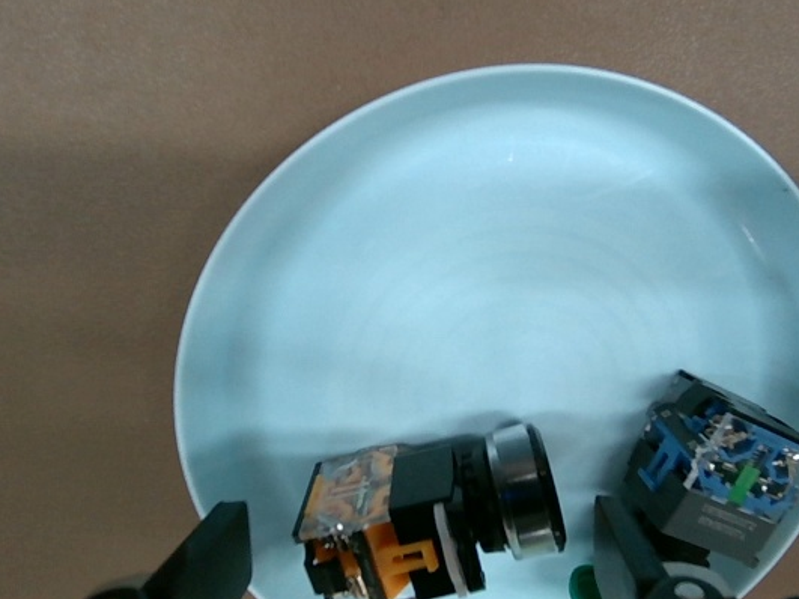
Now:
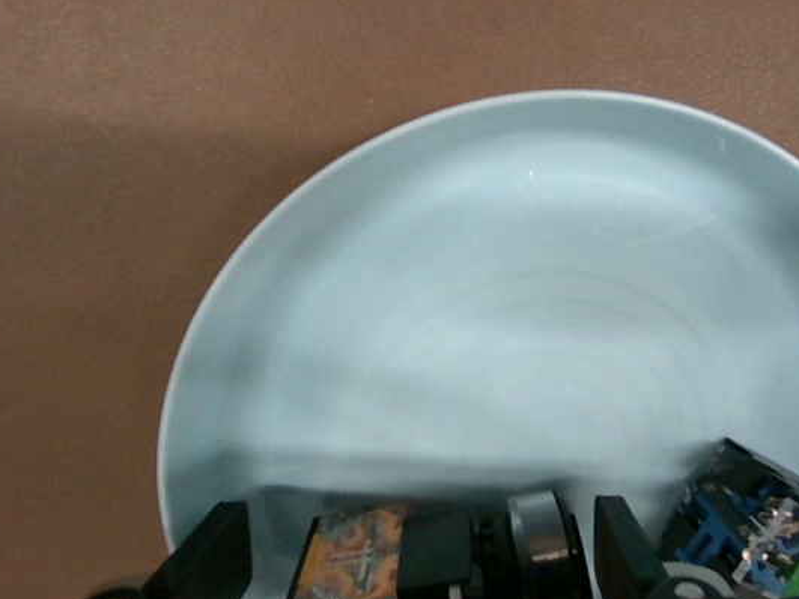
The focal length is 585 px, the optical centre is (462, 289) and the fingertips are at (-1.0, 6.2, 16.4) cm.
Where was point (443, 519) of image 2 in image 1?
[429, 453]
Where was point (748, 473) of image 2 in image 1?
[696, 396]
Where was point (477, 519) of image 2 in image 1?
[459, 452]
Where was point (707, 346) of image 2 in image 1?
[657, 288]
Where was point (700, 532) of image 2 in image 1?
[658, 452]
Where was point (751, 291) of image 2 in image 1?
[692, 236]
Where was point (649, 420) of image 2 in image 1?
[609, 358]
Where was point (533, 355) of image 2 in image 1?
[499, 306]
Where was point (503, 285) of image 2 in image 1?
[466, 244]
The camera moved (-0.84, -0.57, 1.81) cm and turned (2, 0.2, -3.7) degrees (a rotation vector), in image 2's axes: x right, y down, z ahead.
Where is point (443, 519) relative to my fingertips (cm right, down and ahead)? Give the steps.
Match in image 1: (429, 453)
Lens distortion: small
Corrected for the turn = (429, 453) rotated by (-2, -0.2, 3.7) degrees = (415, 473)
Shift in y = 473 - 519 = -46 px
Pixels from centre = 473 - 289 = 184 px
Depth = (focal length * move down - pixels from centre * move ahead) / shift = (585 * (-0.57) - 184 * 1.81) / (-46) = (-333.45 - 333.04) / (-46) = -666.49 / (-46) = 14.5 cm
Right of the camera = (x - centre x) * depth / focal length = (443 - 462) * 14.5 / 585 = -0.5 cm
Down from the camera = (y - centre y) * depth / focal length = (519 - 289) * 14.5 / 585 = 5.7 cm
Offset = (right, down, depth) - fingertips = (-0.5, 5.7, 14.5) - (-1.0, 6.2, 16.4) = (0.5, -0.5, -1.9) cm
Would the fingertips close on that exact spot? yes
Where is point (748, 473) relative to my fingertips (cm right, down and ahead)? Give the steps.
Match in image 1: (696, 396)
Lens distortion: small
Corrected for the turn = (696, 396) rotated by (-2, -0.2, 3.7) degrees = (687, 432)
Shift in x = 687 - 748 = -61 px
Pixels from centre = 687 - 462 = 225 px
Depth = (focal length * move right - pixels from centre * move ahead) / shift = (585 * (-0.84) - 225 * 1.81) / (-61) = (-491.4 - 407.25) / (-61) = -898.65 / (-61) = 14.7 cm
Right of the camera = (x - centre x) * depth / focal length = (748 - 462) * 14.7 / 585 = 7.2 cm
Down from the camera = (y - centre y) * depth / focal length = (473 - 289) * 14.7 / 585 = 4.6 cm
Offset = (right, down, depth) - fingertips = (7.2, 4.6, 14.7) - (-1.0, 6.2, 16.4) = (8.2, -1.6, -1.7) cm
Would the fingertips close on that exact spot? no
